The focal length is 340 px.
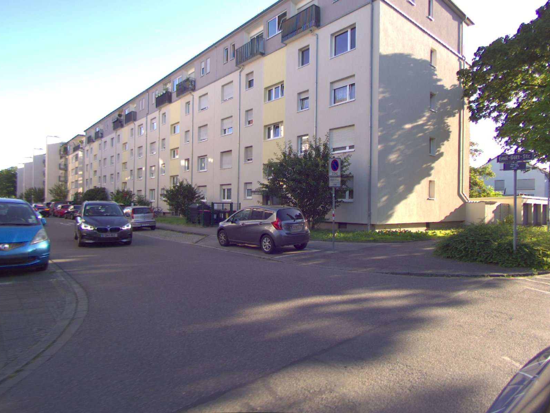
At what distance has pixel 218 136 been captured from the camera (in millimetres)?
29407

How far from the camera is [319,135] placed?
829 inches

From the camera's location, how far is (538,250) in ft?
30.7

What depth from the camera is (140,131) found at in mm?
43865

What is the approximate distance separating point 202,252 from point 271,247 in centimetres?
225

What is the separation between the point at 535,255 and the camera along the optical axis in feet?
30.7

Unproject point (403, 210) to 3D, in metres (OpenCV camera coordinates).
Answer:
(7.22, 0.24, 19.83)

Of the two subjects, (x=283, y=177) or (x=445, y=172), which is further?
(x=445, y=172)

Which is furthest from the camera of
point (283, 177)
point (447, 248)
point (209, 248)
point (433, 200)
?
point (433, 200)

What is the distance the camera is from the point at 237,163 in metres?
27.3

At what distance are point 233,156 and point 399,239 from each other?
16427 millimetres

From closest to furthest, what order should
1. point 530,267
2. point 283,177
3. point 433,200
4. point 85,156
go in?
point 530,267 < point 283,177 < point 433,200 < point 85,156

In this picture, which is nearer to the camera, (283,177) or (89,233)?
(89,233)

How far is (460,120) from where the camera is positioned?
2515 centimetres

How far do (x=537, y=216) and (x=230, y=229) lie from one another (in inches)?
1185

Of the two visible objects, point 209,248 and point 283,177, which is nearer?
point 209,248

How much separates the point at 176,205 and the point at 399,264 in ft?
67.6

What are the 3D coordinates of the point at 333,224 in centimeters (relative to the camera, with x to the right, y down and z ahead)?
(344, 104, 2053)

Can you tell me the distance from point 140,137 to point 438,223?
35739 mm

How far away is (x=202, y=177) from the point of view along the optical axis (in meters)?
31.3

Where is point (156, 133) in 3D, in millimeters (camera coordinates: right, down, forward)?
(-13806, -8195, 39018)

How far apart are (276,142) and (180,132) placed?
1490 centimetres

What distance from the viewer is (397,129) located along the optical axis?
760 inches
